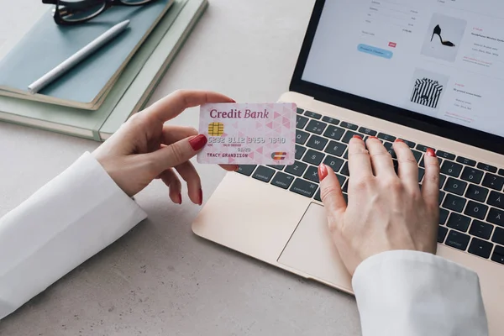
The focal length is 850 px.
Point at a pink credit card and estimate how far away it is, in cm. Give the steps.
Pixel: (249, 133)
Opposite edges: (200, 133), (295, 133)
Apparent size = 295 − 200 = 95 px
Physical size ≈ 8.5 cm
Depth = focal length × physical size / apparent size = 850 × 8.5 / 95 = 76.1 cm
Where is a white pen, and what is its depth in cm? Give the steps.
Pixel: (77, 57)
Opposite edges: (29, 91), (128, 21)
Apparent size = √((128 − 29)² + (91 − 21)²) = 121 px
Physical size ≈ 13.1 cm
Depth = focal length × physical size / apparent size = 850 × 13.1 / 121 = 92.0 cm
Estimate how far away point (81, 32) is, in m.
0.96
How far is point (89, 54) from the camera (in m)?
0.93
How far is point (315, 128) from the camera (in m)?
0.87
